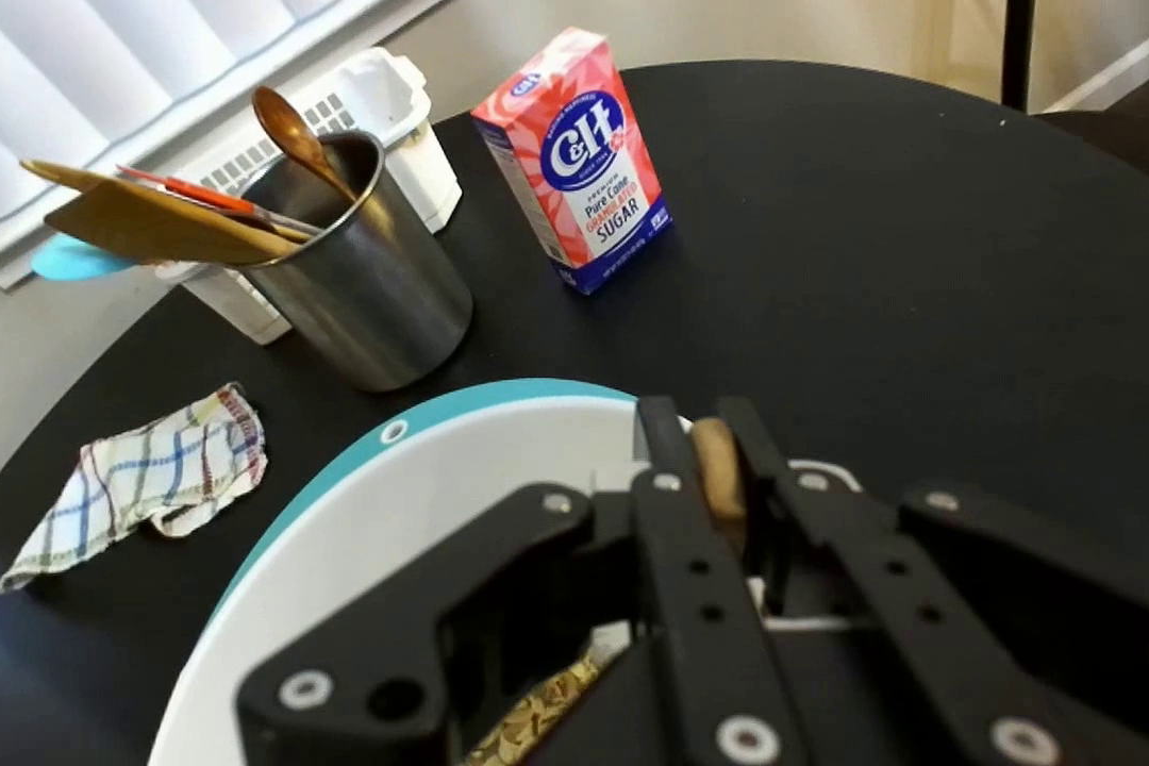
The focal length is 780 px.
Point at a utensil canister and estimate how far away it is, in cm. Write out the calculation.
Position in the image: (368, 290)
Opposite edges: (280, 157), (414, 380)
Size in pixels = √((414 - 280)² + (380 - 157)²) = 260 px
Actual size ≈ 20.4 cm
Distance = focal length · actual size / size in pixels = 780 · 20.4 / 260 = 61.2 cm
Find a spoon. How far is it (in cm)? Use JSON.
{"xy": [283, 123], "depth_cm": 57.6}
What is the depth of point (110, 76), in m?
0.81
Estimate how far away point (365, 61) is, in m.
0.78
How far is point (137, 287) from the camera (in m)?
0.92
